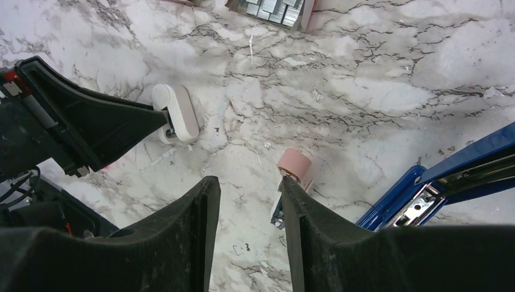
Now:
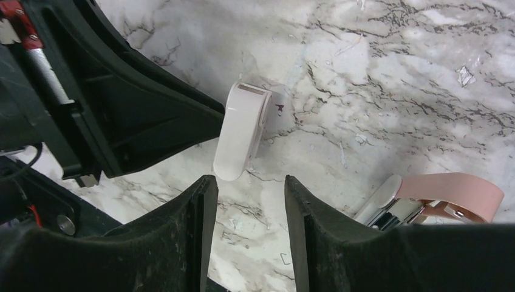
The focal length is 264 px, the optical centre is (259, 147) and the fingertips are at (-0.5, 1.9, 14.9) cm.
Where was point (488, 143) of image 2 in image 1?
[343, 138]
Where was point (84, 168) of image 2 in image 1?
[77, 164]
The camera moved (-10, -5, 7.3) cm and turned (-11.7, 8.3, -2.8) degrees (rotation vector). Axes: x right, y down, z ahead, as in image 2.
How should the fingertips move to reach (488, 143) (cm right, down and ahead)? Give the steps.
Same point in image 1: (343, 138)
Lens distortion: small
Corrected for the turn = (343, 138) rotated by (11.7, -8.3, 2.8) degrees = (306, 87)
Shift in x = 306 − 488 = -182 px
Pixels from centre = 306 − 259 = 47 px
Depth = (focal length × move right − pixels from centre × move ahead) / shift = (264 × (-10) − 47 × 7.3) / (-182) = (-2640 − 343.1) / (-182) = -2983.1 / (-182) = 16.4 cm
Right of the camera ≈ 14.5 cm
Down from the camera ≈ -0.3 cm
From the fingertips = (right, down, depth) − fingertips = (14.5, -0.3, 16.4) − (-0.5, 1.9, 14.9) = (15.0, -2.2, 1.5) cm
Between the fingers? no
